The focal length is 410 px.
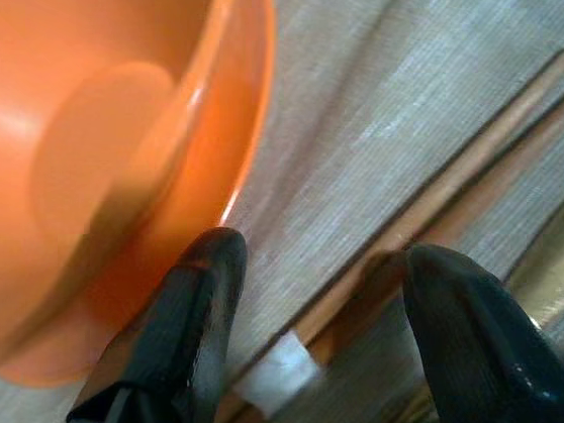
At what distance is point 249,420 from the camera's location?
0.113 metres

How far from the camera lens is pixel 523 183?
0.344 feet

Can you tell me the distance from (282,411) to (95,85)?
0.158 m

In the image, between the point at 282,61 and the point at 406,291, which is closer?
the point at 406,291

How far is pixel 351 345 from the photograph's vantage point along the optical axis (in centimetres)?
10.9

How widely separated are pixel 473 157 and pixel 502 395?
0.231 ft

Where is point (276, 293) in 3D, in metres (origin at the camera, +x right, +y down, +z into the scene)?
(-0.002, 0.024, 0.121)

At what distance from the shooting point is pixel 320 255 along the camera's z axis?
12.0 centimetres

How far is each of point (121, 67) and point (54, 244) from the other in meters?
0.081

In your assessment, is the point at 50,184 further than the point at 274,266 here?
Yes

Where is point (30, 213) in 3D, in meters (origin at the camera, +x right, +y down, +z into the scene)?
(-0.106, 0.001, 0.174)

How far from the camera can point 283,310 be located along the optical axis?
11.9 centimetres

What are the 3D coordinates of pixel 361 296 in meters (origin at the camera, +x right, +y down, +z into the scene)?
(0.022, 0.024, 0.112)

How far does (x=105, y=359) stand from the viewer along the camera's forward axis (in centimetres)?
6.4

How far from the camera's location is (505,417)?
0.059 meters

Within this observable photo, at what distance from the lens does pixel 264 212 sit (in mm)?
132

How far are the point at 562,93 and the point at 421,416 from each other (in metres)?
0.091

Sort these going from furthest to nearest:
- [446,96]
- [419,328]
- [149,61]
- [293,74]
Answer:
[149,61], [293,74], [446,96], [419,328]

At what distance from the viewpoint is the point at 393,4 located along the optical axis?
137 millimetres

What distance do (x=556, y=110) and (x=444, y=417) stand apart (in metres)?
0.083

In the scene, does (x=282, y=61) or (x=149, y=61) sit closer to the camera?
(x=282, y=61)

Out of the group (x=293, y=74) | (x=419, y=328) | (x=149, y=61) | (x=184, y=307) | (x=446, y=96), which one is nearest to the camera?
(x=184, y=307)
